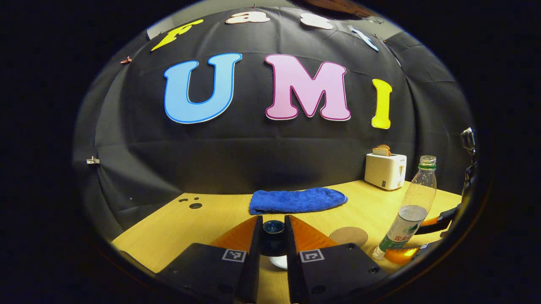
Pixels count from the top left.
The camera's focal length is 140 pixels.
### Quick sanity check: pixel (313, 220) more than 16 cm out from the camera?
yes

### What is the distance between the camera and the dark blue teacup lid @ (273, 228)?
11.8 cm

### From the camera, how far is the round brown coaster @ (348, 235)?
23.0 cm

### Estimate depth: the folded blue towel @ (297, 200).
46.6 cm

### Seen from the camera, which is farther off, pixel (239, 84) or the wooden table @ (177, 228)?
pixel (239, 84)

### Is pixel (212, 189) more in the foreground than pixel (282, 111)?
no

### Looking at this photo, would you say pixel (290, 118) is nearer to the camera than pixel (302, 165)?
yes

